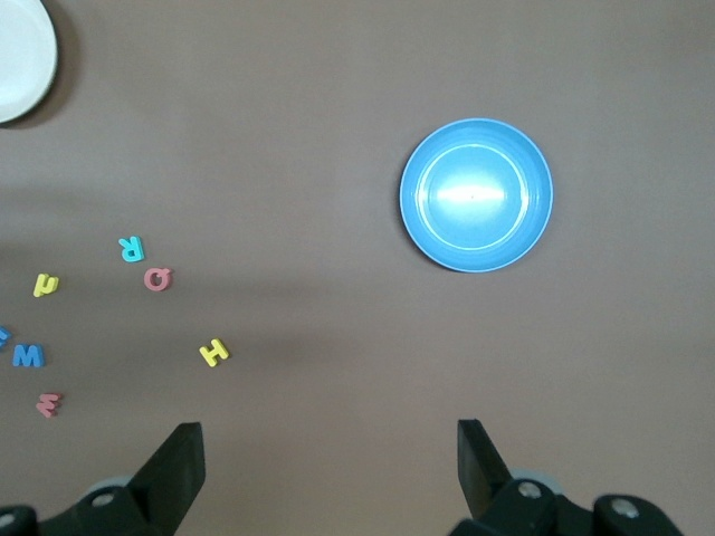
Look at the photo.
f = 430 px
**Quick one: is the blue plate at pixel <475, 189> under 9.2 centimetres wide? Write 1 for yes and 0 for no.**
0

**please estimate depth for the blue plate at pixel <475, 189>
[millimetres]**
571

